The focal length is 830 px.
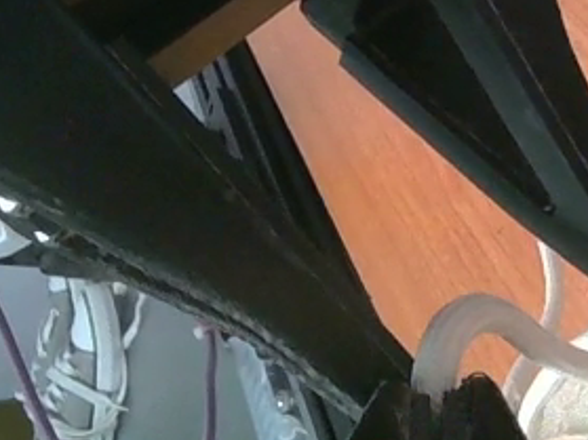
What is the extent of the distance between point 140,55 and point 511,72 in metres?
0.059

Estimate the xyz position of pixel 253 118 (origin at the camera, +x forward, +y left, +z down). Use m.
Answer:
(0.530, 0.024, -0.065)

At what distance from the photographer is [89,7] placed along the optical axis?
0.121 metres

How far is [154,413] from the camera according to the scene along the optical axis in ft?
2.509

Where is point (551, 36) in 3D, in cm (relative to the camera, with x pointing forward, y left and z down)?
(10.5, -3.4, -2.4)

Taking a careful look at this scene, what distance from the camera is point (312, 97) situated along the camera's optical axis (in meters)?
0.462

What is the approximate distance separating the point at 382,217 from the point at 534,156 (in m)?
0.271

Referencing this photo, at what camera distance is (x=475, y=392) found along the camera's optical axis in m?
0.084

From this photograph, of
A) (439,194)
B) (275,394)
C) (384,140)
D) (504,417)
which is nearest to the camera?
(504,417)

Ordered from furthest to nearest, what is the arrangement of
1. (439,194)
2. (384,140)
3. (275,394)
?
1. (275,394)
2. (384,140)
3. (439,194)

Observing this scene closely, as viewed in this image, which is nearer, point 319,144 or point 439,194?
point 439,194

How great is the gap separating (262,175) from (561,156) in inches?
16.27

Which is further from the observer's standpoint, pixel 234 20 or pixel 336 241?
pixel 336 241

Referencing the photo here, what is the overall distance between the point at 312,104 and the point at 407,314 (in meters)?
0.148

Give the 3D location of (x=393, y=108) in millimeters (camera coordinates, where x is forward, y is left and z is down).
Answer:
(146, -18, -20)

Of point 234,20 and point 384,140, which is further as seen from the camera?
point 384,140

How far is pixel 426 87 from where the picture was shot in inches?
5.49

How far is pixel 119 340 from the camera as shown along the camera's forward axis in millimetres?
867

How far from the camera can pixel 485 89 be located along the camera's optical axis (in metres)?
0.119

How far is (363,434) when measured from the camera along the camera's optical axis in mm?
77

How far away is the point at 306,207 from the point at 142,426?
407 millimetres

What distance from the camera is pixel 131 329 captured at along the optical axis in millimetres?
835

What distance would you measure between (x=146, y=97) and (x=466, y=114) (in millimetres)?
63
